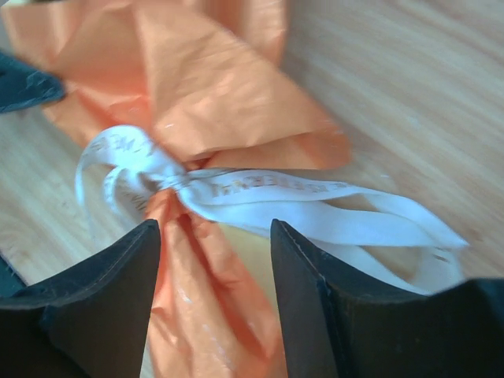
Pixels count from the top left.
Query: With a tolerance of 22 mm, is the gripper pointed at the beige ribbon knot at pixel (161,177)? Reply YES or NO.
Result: NO.
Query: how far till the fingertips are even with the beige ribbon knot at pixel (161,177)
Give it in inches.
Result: About 1.9 in.
